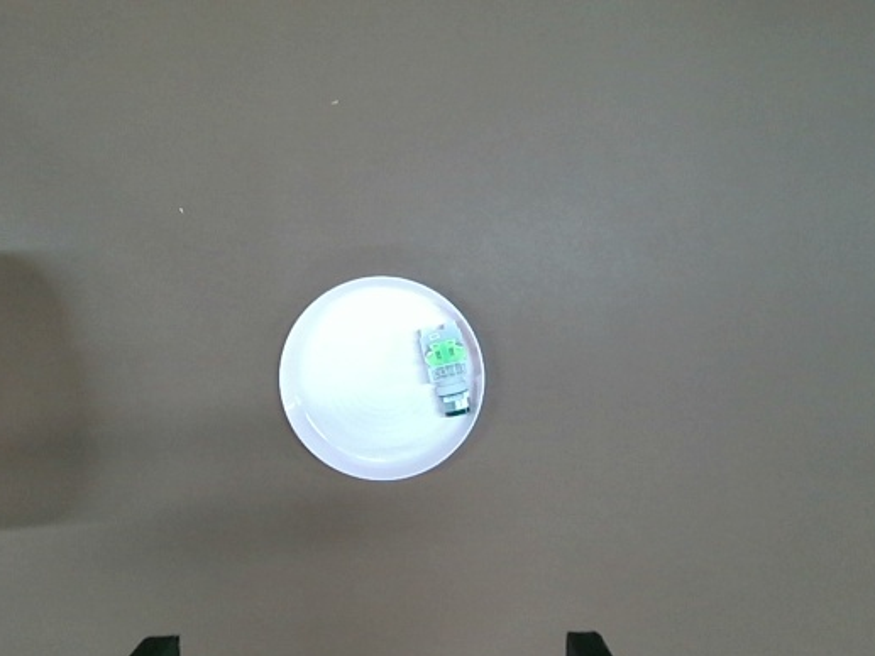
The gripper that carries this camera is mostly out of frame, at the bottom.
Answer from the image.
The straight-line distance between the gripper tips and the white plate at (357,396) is 449 mm.
